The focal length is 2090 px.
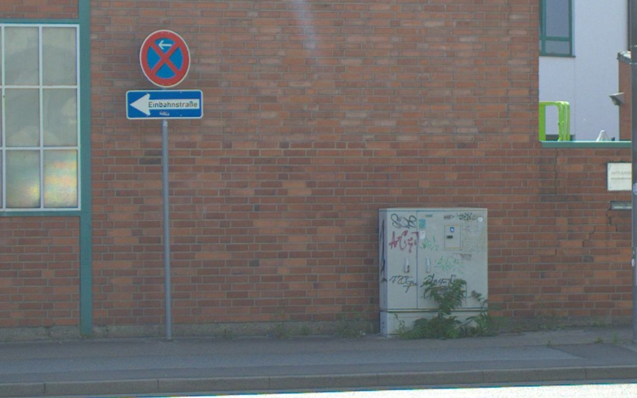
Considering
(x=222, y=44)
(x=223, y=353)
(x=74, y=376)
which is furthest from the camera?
(x=222, y=44)

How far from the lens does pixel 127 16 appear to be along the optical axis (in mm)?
22201

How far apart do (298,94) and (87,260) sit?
288cm

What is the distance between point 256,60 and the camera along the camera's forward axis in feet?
73.3

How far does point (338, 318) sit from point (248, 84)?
2693 mm

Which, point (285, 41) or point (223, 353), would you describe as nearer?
point (223, 353)

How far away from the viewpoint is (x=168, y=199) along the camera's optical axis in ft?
73.2

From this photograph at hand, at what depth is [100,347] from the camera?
21396 millimetres

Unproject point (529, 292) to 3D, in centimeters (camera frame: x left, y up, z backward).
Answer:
(-232, -103, -2304)

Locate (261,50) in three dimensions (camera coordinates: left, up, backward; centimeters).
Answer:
(61, 158, -2246)

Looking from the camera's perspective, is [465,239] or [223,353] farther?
[465,239]

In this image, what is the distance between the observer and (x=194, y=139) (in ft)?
73.0

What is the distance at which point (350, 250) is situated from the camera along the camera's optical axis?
22676 millimetres

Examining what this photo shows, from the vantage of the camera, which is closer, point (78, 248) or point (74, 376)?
point (74, 376)

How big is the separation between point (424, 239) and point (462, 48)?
2.17 m

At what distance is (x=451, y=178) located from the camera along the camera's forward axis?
75.0 ft

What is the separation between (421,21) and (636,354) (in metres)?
4.48

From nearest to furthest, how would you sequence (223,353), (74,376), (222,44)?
1. (74,376)
2. (223,353)
3. (222,44)

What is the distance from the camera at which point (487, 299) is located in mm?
22473

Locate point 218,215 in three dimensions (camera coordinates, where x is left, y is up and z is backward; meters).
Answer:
(1.07, -0.18, -22.36)

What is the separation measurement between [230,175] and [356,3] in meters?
2.32

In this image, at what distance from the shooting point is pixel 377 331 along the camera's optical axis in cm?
2256

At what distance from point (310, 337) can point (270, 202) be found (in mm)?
1509
